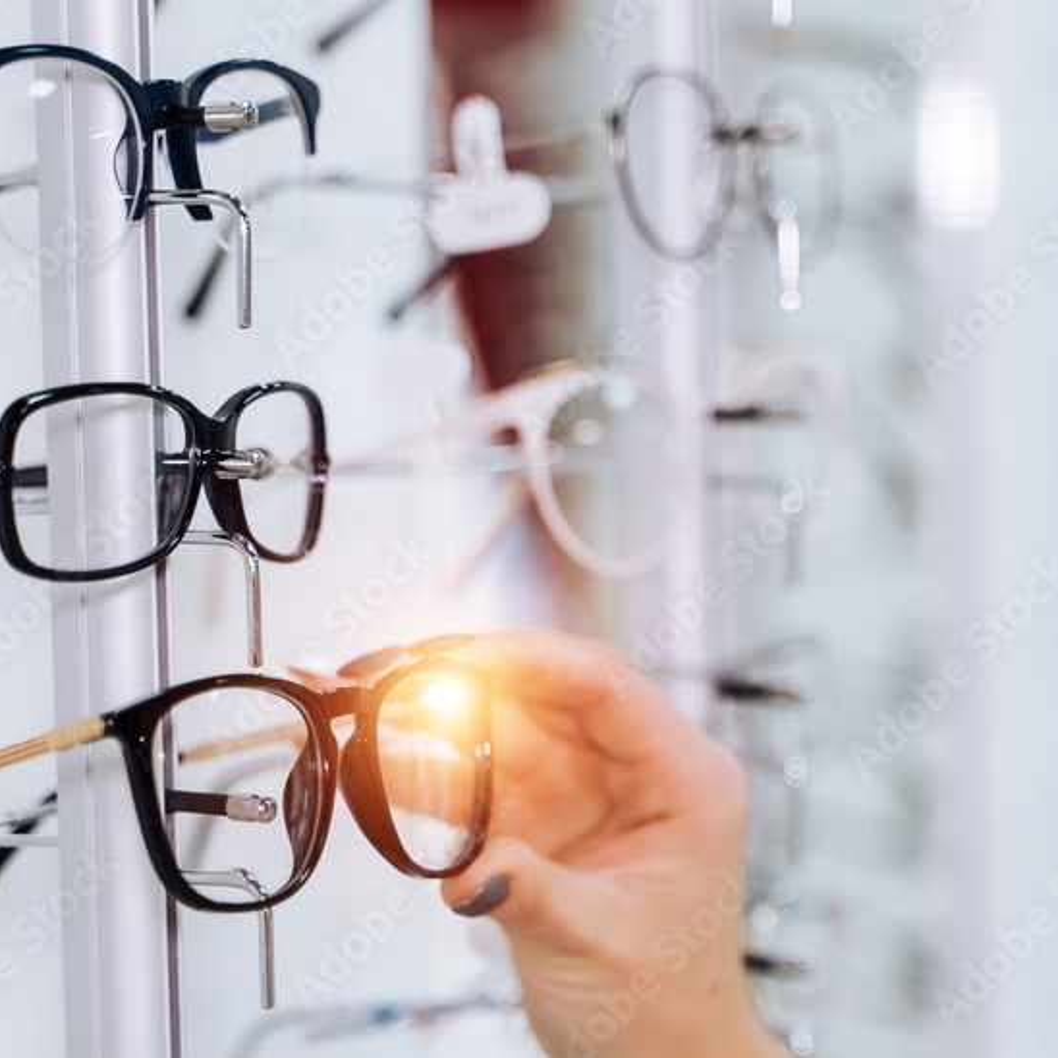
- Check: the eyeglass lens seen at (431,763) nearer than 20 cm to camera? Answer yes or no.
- No.
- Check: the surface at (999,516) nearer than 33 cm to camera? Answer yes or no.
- No.
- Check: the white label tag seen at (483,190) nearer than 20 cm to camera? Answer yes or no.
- No.
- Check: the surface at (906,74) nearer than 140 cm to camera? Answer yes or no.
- Yes.
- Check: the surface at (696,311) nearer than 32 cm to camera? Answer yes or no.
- No.
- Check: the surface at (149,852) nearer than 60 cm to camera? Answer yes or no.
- Yes.
